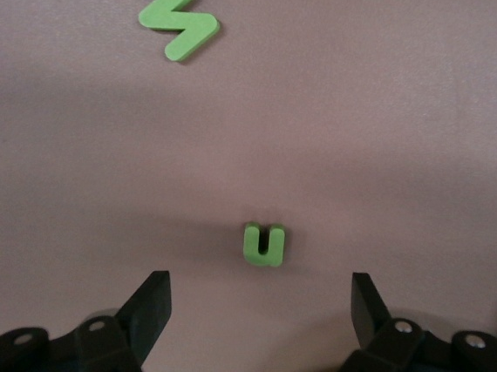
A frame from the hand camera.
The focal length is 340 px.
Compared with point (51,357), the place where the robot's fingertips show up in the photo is higher.
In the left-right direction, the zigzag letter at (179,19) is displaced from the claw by 4.1 cm to the left.
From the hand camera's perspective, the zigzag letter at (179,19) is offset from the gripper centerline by 13.6 cm up.
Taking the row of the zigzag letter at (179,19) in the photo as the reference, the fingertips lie below it.
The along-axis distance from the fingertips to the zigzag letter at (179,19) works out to 1.7 cm.
